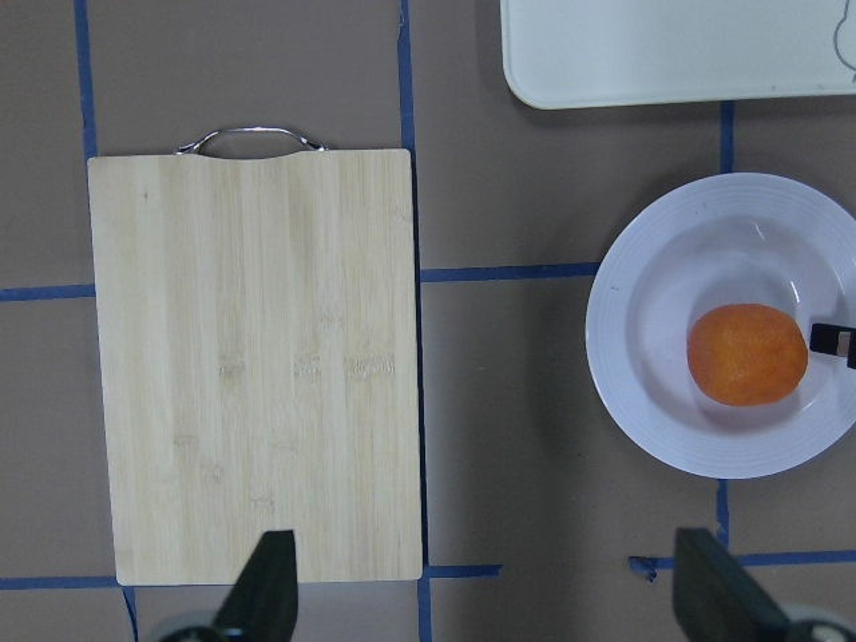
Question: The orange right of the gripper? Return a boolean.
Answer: True

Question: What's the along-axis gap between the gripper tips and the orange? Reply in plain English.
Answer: 26.0 cm in the pointing direction.

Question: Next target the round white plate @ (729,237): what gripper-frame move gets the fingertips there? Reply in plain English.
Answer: Approximately 20.5 cm to the right, 8.7 cm up and 31.1 cm forward.

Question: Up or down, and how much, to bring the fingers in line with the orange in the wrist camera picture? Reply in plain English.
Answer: Should be 0.8 cm up.

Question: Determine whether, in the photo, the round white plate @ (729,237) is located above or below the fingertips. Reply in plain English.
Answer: In the photo, the round white plate @ (729,237) is above the fingertips.

